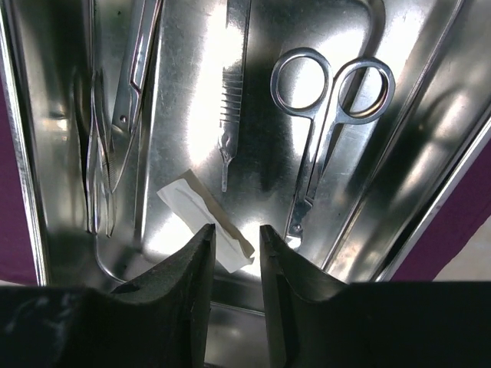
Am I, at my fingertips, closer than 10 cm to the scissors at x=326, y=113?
yep
